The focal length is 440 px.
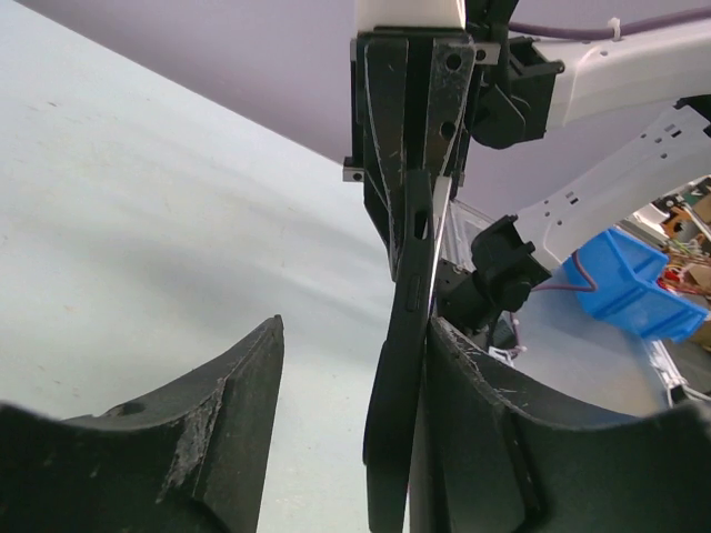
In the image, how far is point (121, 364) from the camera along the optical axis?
0.331 metres

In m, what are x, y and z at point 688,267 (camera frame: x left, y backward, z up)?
(-2.971, -3.880, 0.027)

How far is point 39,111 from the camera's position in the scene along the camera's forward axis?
0.456m

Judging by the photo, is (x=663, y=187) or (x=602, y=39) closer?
(x=602, y=39)

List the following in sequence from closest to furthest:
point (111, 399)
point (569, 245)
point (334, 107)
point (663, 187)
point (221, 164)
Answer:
point (111, 399), point (663, 187), point (569, 245), point (221, 164), point (334, 107)

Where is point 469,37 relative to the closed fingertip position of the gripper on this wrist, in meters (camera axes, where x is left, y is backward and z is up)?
(-0.059, -0.074, 0.139)

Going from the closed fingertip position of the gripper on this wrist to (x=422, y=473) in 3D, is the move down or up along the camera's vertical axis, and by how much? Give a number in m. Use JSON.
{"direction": "down", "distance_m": 0.039}

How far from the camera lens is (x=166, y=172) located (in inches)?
19.37

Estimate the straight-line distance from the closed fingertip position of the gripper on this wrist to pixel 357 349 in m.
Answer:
0.322

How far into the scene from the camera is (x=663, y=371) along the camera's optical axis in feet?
2.626

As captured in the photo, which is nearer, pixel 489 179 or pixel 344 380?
pixel 344 380

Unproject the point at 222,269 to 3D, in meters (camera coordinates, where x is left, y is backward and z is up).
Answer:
(0.140, -0.443, 0.001)

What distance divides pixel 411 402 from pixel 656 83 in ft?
1.222

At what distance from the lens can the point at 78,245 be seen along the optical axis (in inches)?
14.84

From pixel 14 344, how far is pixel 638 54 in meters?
0.506

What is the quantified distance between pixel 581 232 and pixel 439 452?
0.422 metres

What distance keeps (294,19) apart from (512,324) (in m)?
0.545

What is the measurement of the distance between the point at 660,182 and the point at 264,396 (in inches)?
17.90

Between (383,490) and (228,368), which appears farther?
(383,490)

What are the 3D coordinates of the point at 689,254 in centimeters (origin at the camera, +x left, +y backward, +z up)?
(-304.5, -396.3, 14.0)

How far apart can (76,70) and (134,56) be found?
0.153 meters

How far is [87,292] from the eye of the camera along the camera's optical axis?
1.161ft

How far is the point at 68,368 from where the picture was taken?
311 millimetres

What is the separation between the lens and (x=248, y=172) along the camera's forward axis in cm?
57.1

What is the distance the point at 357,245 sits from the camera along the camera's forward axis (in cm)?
58.5

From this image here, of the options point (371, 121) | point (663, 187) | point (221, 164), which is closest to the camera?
point (371, 121)

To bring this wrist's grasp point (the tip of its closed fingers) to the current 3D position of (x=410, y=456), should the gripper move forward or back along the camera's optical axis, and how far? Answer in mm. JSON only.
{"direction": "back", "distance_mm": 32}
